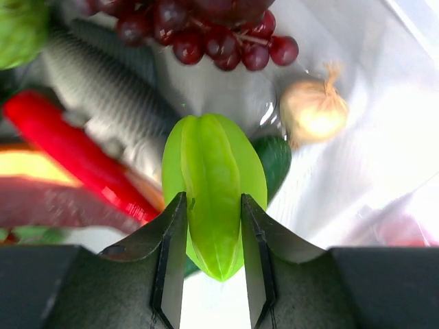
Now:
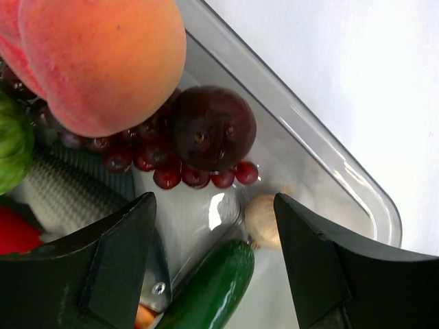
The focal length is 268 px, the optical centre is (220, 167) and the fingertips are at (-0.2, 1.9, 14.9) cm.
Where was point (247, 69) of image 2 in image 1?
out of view
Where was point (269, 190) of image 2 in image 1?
[312, 76]
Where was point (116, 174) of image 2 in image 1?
[135, 52]
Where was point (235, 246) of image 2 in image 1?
[270, 140]
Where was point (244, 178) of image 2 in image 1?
[280, 56]
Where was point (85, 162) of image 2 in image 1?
[104, 41]
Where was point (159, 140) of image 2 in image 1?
out of view
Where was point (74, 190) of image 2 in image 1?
[93, 68]
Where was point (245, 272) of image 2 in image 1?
[279, 168]
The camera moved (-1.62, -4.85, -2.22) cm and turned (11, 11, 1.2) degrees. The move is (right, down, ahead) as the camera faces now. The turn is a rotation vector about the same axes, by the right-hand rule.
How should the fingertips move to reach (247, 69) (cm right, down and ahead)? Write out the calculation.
Match in image 1: out of view, so can't triangulate
Depth ≈ 14.1 cm
Right of the camera = (x - centre x) · depth / focal length = (247 - 220) · 14.1 / 268 = 1.4 cm
Down from the camera = (y - centre y) · depth / focal length = (69 - 167) · 14.1 / 268 = -5.2 cm
Offset = (right, down, depth) - fingertips = (1.4, -5.2, 14.1) - (-0.2, 1.9, 14.9) = (1.6, -7.1, -0.8) cm
Would the fingertips close on that exact spot? no
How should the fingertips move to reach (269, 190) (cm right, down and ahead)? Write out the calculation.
Match in image 1: (312, 76)
Lens distortion: small
With the camera's turn undone = (312, 76) rotated by (-11, -11, -1.2) degrees = (253, 132)
Shift in y = 132 - 190 = -58 px
Pixels from centre = 132 - 167 = -35 px
Depth = (focal length · move down - pixels from centre · move ahead) / shift = (268 · (-4.85) - (-35) · (-2.22)) / (-58) = (-1299.8 - 77.7) / (-58) = -1377.5 / (-58) = 23.8 cm
Right of the camera = (x - centre x) · depth / focal length = (269 - 220) · 23.8 / 268 = 4.4 cm
Down from the camera = (y - centre y) · depth / focal length = (190 - 167) · 23.8 / 268 = 2.0 cm
Offset = (right, down, depth) - fingertips = (4.4, 2.0, 23.8) - (-0.2, 1.9, 14.9) = (4.6, 0.1, 8.9) cm
Would the fingertips close on that exact spot? no
